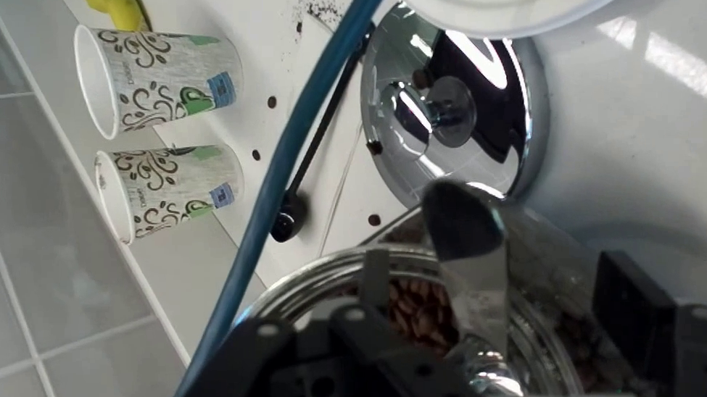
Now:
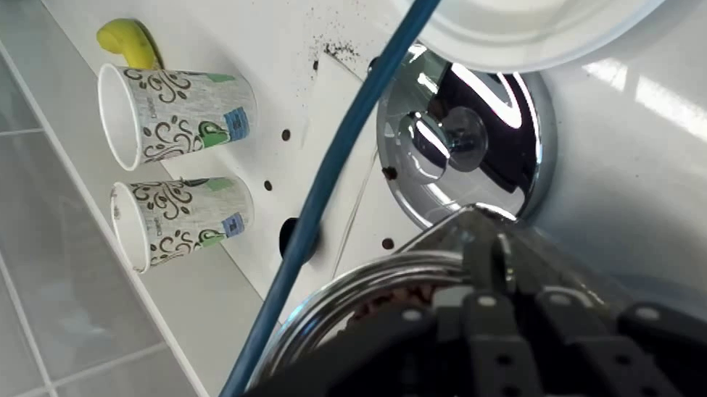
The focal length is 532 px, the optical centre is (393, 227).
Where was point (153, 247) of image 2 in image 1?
[137, 219]
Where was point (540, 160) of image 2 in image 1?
[530, 135]
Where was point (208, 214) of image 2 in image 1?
[195, 184]
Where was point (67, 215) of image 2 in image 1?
[57, 183]
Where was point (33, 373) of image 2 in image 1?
[20, 344]
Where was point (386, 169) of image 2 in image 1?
[371, 143]
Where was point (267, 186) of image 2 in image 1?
[256, 155]
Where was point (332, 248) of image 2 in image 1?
[319, 223]
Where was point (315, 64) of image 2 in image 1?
[299, 26]
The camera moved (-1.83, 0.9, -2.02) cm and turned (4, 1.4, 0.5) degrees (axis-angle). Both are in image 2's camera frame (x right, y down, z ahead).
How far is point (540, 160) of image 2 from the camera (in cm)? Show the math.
Match in image 1: (530, 135)
Lens distortion: small
Without the rotation = (530, 135) rotated by (-4, -1.4, -0.5) degrees = (514, 172)
Disparity in x = 514 - 540 = -26 px
Pixels from centre = 514 - 393 = 121 px
Depth = (focal length * move right - pixels from centre * move ahead) / disparity = (532 * (-1.83) - 121 * (-2.02)) / (-26) = (-973.56 - (-244.42)) / (-26) = -729.14 / (-26) = 28.0 cm
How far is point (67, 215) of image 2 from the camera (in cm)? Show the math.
Match in image 1: (57, 183)
Lens distortion: small
Without the rotation = (57, 183) rotated by (-4, -1.4, -0.5) degrees = (39, 223)
Disparity in x = 39 - 67 = -28 px
Pixels from centre = 39 - 393 = -354 px
Depth = (focal length * move right - pixels from centre * move ahead) / disparity = (532 * (-1.83) - (-354) * (-2.02)) / (-28) = (-973.56 - 715.08) / (-28) = -1688.64 / (-28) = 60.3 cm
